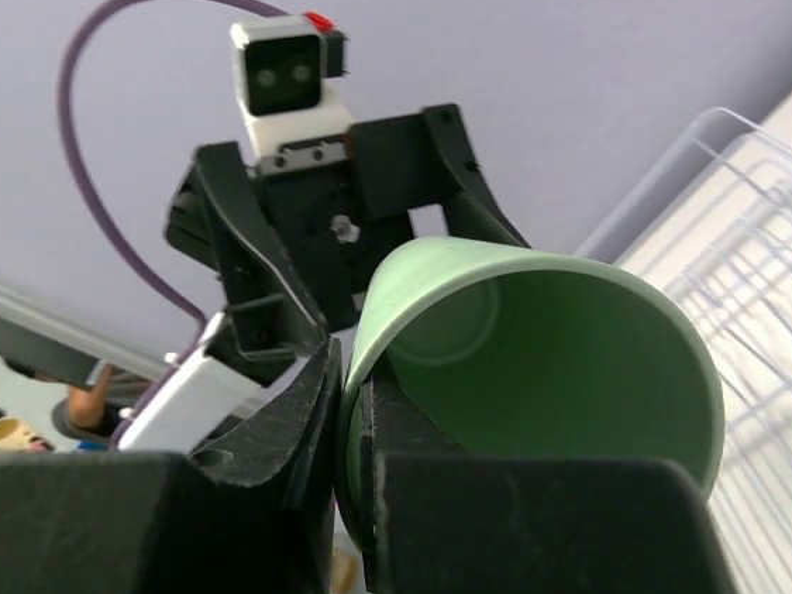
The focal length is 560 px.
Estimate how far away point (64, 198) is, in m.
0.711
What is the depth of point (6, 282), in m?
0.789
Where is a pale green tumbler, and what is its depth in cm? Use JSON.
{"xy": [533, 354], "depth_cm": 19.2}
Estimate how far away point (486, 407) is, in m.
0.193
